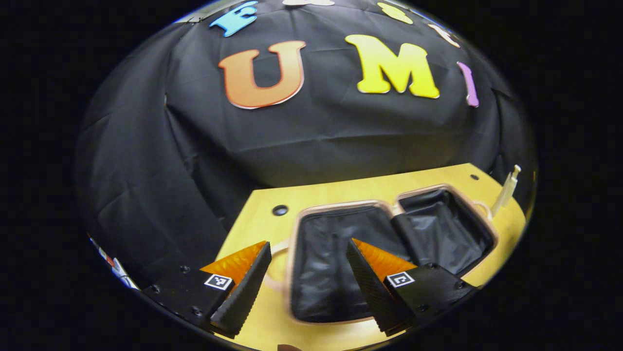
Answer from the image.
Between the spot at (374, 99) and the suitcase at (340, 263), which is nearer the lens?
The suitcase at (340, 263)
Range to the wooden table at (438, 178)? No need to be exact.
48cm
Where along the depth axis is the spot at (185, 217), counting from the camera? No need to be exact.
41cm
If I drew a straight line from the spot at (374, 99) to the wooden table at (438, 178), how long would it be? No need to be exact.
44cm
How far away from the viewer does the spot at (386, 192) sit? No need to be exact.
46cm
From the camera, how far is the spot at (431, 136)? No need to be exact.
46cm
How far does the spot at (201, 80) lie from the point of view of this shot? No need to be exact.
34cm
Find the distance between the spot at (424, 198) and the camera. No need to be exact.
34cm
